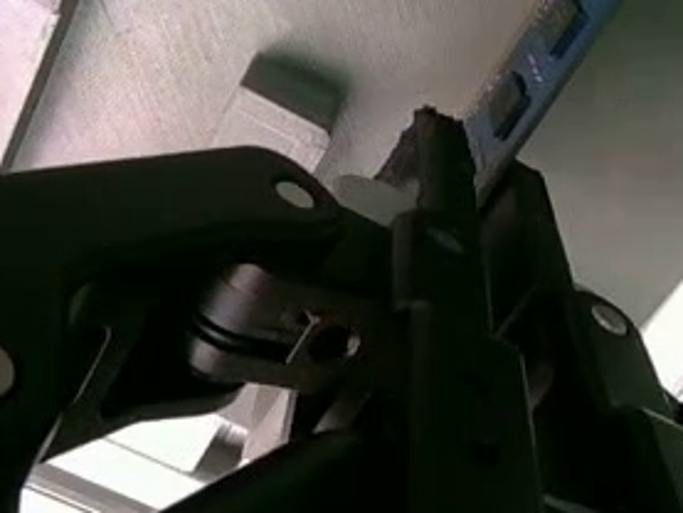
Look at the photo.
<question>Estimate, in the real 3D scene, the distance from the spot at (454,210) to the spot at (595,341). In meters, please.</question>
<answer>about 0.024 meters</answer>
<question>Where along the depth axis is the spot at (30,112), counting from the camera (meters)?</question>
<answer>about 0.173 meters</answer>
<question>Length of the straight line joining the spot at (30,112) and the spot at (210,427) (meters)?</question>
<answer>about 0.082 meters</answer>
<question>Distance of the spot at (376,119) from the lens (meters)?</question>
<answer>about 0.173 meters</answer>
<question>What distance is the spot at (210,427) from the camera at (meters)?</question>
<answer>about 0.218 meters</answer>
